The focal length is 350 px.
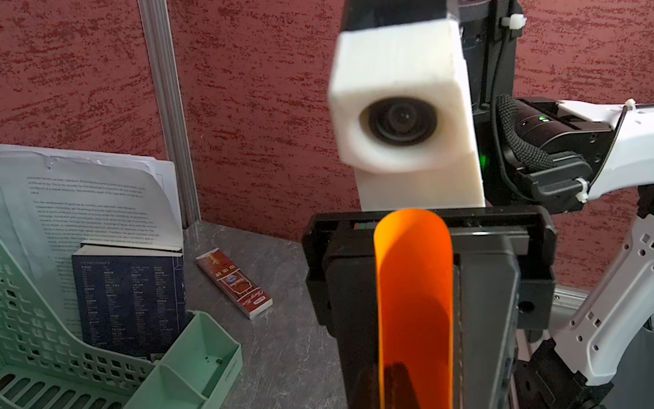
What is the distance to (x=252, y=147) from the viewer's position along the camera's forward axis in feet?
2.621

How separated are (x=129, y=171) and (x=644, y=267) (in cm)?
60.7

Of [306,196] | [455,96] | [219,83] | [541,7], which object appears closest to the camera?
[455,96]

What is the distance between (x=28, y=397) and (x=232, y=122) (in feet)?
1.658

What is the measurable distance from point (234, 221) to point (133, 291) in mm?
394

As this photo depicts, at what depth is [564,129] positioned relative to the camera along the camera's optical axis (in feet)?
0.677

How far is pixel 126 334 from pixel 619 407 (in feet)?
2.450

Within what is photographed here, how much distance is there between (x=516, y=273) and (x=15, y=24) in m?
0.670

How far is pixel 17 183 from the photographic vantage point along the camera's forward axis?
0.511 metres

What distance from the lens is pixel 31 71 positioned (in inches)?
21.81

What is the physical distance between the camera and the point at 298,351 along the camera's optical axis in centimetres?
61.4

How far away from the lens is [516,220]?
131 mm

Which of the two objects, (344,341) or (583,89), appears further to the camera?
(583,89)

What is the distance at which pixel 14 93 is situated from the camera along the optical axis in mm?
542

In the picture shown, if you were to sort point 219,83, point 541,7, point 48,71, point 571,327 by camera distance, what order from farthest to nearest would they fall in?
point 219,83, point 48,71, point 541,7, point 571,327

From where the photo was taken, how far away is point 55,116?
0.598m

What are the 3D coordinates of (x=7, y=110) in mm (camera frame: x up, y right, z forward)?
(121, -418, 539)

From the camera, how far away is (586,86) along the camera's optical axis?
0.532m

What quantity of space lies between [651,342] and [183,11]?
1.067 metres

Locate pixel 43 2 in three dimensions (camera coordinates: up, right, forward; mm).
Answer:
(267, -388, 548)

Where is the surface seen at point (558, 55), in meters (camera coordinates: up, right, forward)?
(0.234, 0.389, 0.525)

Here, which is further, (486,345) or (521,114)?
(521,114)

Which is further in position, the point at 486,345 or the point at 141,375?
the point at 141,375
